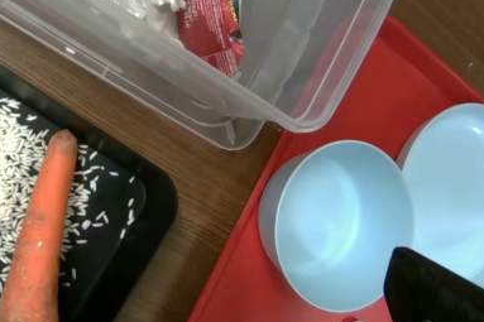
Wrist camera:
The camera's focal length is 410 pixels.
**How far apart sideways are the gripper tips and the red serving tray seen at 253,316, and in what direction? Round it.**
0.05m right

**I want to know the distance between the gripper fingertips and the red wrapper seen at 210,34. Round it.**
0.18m

**how far ahead of the gripper tips is the red serving tray seen at 253,316 along its axis
Round it.**
0.14m

**Should the gripper go up or down in the onboard camera view so it's aimed squarely at the red serving tray seen at 253,316?**
down

